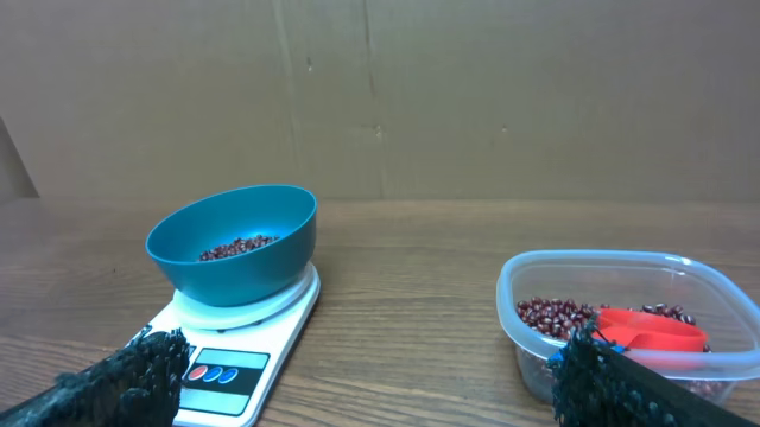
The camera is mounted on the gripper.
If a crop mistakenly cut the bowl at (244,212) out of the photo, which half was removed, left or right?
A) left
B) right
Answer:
A) left
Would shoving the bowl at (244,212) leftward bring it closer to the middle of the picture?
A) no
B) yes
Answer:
A) no
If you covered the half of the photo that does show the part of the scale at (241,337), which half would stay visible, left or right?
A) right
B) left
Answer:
A) right
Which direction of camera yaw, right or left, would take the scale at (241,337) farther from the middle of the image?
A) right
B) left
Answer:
A) right
